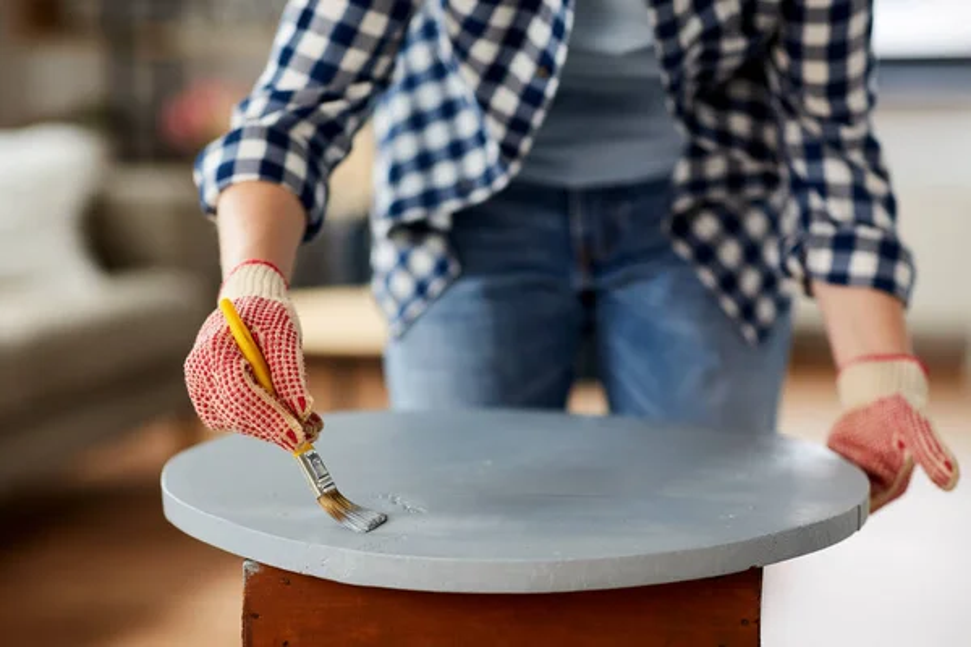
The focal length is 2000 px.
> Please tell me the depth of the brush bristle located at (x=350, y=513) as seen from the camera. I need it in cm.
Approximately 140 centimetres
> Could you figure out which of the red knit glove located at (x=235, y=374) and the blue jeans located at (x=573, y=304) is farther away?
The blue jeans
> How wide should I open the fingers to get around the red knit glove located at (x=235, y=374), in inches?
Approximately 3 inches
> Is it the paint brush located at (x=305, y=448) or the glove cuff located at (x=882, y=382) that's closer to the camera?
The paint brush
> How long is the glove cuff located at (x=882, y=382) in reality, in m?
Approximately 0.08 metres
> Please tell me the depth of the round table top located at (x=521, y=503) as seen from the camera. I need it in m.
Approximately 1.46 metres
